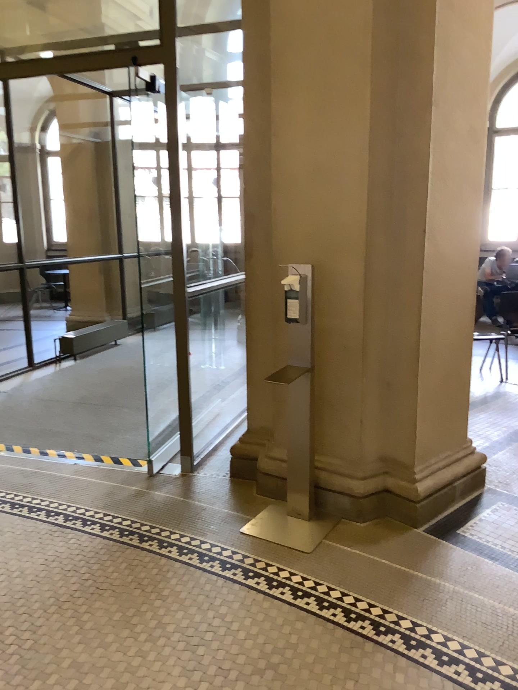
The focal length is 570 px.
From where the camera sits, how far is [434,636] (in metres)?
2.16

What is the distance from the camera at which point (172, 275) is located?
135 inches

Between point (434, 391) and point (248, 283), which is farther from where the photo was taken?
point (248, 283)

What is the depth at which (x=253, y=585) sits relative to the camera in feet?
8.11

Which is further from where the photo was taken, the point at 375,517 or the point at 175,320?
the point at 175,320

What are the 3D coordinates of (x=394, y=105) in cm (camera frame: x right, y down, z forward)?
(64, -115, 276)

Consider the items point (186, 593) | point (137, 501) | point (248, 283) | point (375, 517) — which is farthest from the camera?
point (248, 283)

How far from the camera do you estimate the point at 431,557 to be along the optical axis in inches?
105

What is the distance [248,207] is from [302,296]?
0.89 m

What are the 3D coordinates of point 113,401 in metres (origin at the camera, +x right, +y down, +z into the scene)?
(-1.26, 0.51, 4.95)

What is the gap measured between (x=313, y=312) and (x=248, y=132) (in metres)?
1.16

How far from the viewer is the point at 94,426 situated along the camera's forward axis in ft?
14.5

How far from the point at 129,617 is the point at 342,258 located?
74.0 inches

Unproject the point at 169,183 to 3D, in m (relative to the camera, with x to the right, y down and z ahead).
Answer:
(-0.52, -0.93, 3.34)

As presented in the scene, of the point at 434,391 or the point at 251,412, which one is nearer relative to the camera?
the point at 434,391

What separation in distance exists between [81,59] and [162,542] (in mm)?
2711

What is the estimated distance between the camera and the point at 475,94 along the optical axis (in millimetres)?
2932

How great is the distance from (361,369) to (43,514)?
1.88 metres

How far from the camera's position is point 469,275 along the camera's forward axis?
3189 mm

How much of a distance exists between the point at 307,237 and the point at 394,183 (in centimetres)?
50

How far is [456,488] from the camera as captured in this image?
3.24m

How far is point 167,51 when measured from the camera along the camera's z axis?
10.3ft

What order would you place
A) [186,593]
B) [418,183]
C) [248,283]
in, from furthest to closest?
1. [248,283]
2. [418,183]
3. [186,593]
